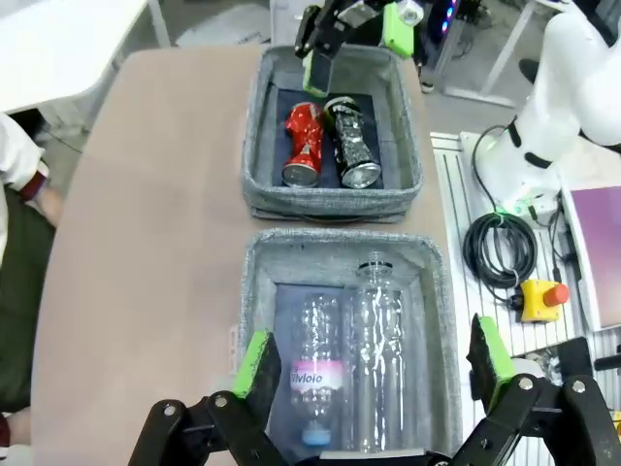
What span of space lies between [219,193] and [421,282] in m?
0.282

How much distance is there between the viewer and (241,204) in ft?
1.484

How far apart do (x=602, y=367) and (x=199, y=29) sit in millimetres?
2067

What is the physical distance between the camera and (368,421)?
14.13 inches

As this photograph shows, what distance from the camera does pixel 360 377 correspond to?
1.232 feet

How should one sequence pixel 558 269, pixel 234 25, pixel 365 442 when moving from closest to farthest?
1. pixel 365 442
2. pixel 558 269
3. pixel 234 25

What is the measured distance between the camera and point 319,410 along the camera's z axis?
1.201 feet

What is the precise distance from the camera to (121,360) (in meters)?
0.409

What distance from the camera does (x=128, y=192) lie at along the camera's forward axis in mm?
474

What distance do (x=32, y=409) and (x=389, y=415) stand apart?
55.5cm

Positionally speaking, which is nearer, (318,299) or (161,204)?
(318,299)

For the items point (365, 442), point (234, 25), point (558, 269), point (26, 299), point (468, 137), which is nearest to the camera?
point (365, 442)

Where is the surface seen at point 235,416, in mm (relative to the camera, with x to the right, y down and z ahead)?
(-21, 49, 87)

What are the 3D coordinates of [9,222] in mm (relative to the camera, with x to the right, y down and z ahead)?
(-464, -24, 397)

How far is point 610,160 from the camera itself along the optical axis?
49.7cm

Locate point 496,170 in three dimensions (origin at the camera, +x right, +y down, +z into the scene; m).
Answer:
(0.283, -0.104, 0.479)

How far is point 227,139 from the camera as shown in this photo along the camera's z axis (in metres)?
0.481

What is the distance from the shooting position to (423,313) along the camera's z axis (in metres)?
0.385

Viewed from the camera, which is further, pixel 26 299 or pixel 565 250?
pixel 565 250

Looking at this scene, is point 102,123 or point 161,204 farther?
point 102,123

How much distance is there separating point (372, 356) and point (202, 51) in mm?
553

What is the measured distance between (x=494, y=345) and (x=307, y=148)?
35.4 centimetres

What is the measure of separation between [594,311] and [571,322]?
43 millimetres
